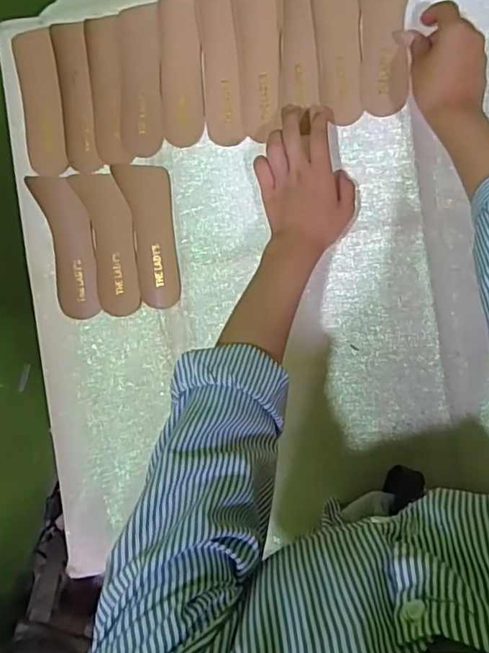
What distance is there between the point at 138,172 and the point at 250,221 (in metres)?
0.131

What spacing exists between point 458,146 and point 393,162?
96 mm

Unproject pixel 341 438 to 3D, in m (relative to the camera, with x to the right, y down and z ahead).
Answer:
(0.101, 0.116, 0.561)

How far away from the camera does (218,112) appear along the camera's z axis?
1.864 feet

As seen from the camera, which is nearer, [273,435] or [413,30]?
[273,435]

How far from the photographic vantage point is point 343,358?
56.1cm

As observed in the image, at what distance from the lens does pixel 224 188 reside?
57.4cm

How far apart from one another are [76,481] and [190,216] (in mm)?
322

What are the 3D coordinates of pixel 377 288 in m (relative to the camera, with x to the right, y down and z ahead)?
(0.135, -0.039, 0.550)

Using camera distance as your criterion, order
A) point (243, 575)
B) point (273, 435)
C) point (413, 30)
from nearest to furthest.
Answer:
point (243, 575) → point (273, 435) → point (413, 30)

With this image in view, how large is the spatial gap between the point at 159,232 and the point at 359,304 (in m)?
0.226

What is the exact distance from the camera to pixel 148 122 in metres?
0.578

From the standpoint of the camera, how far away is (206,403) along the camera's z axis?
381 mm

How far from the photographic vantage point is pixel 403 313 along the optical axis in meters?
0.546

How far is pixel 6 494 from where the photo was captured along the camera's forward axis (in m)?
1.158

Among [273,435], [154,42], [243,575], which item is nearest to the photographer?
[243,575]

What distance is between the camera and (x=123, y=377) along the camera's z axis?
60.4cm

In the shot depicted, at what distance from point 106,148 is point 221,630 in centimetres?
48.1

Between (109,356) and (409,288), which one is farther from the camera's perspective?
(109,356)

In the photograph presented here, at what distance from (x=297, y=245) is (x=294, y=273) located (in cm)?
2.9

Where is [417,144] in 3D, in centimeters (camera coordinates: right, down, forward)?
(17.0, -17.9, 53.1)

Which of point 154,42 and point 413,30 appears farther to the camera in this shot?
point 154,42

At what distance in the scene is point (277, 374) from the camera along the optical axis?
0.410 meters
